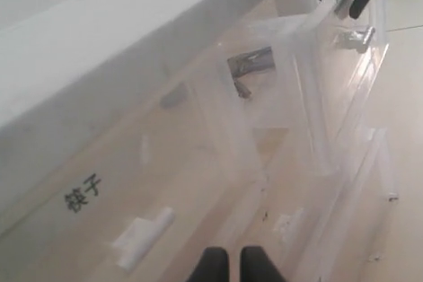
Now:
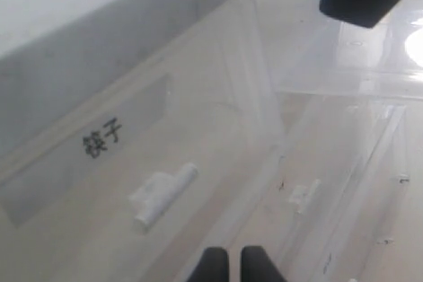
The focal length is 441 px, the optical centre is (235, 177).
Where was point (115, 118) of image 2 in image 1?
[94, 174]
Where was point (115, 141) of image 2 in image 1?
[95, 194]
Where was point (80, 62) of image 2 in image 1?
[57, 131]
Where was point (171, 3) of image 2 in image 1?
[139, 68]
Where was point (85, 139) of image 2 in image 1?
[67, 196]
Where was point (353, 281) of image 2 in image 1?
out of view
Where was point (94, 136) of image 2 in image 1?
[75, 193]
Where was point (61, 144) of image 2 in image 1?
[45, 204]
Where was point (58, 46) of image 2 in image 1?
[37, 120]
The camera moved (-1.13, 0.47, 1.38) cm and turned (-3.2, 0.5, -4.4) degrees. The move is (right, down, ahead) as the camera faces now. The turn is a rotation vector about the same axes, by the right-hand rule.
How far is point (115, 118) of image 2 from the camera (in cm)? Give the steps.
Match in image 1: (94, 174)
Lens distortion: small
Corrected for the turn = (94, 174) rotated by (3.2, -0.5, 4.4) degrees = (91, 138)
Shift in x = 91 − 115 = -24 px
Pixels from centre = 91 − 235 = -144 px
Depth = (focal length × move right − pixels from centre × move ahead) / shift = (441 × (-1.13) − (-144) × 1.38) / (-24) = (-498.33 − (-198.72)) / (-24) = -299.61 / (-24) = 12.5 cm
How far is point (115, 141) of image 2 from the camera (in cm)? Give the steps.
Match in image 1: (95, 194)
Lens distortion: small
Corrected for the turn = (95, 194) rotated by (3.2, -0.5, 4.4) degrees = (91, 158)
Shift in x = 91 − 115 = -24 px
Pixels from centre = 91 − 235 = -144 px
Depth = (focal length × move right − pixels from centre × move ahead) / shift = (441 × (-1.13) − (-144) × 1.38) / (-24) = (-498.33 − (-198.72)) / (-24) = -299.61 / (-24) = 12.5 cm
